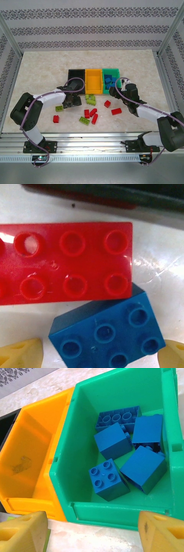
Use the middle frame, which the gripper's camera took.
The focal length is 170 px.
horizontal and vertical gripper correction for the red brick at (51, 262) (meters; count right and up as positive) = -0.019, 0.052
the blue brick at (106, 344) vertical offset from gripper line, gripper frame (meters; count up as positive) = 0.014
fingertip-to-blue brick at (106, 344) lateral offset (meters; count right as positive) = 0.003
